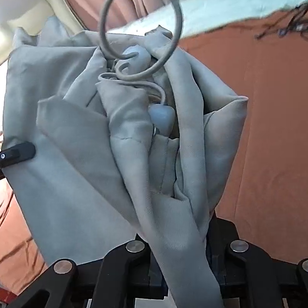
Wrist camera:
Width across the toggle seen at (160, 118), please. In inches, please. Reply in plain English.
Just about 0.4 inches.
